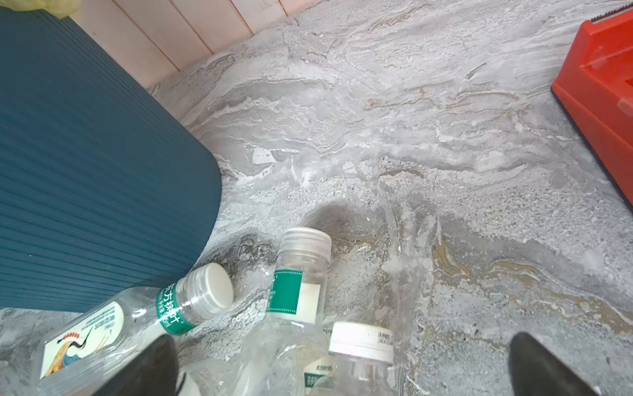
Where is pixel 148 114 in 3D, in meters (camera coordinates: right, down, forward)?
(-0.150, -0.072, 0.307)

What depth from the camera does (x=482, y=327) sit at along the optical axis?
22.4 cm

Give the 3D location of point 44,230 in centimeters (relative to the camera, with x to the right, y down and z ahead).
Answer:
(-18.5, 1.9, 24.7)

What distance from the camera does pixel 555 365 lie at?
0.076 meters

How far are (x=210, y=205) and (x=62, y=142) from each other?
0.149 m

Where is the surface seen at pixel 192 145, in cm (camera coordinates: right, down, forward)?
(-13.1, -5.5, 36.4)

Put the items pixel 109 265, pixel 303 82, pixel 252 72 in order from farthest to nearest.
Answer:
pixel 252 72 > pixel 303 82 > pixel 109 265

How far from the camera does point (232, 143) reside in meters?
0.408

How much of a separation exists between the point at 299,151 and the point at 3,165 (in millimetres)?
223

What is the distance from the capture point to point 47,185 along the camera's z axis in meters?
0.235

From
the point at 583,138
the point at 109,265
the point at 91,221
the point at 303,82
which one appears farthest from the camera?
the point at 303,82

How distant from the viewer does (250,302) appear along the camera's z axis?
12.31 inches

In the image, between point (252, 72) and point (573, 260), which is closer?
point (573, 260)

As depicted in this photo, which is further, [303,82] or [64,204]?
[303,82]

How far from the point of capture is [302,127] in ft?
1.208

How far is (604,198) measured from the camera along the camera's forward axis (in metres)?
0.216

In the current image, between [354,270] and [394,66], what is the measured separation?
20.7 cm

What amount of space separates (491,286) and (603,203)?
0.094 metres

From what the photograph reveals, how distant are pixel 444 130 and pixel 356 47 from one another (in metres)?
0.160

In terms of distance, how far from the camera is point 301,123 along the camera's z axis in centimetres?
37.2

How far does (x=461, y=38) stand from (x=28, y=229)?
1.278ft

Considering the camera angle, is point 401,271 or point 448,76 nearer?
point 401,271

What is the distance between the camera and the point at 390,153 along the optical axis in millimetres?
306
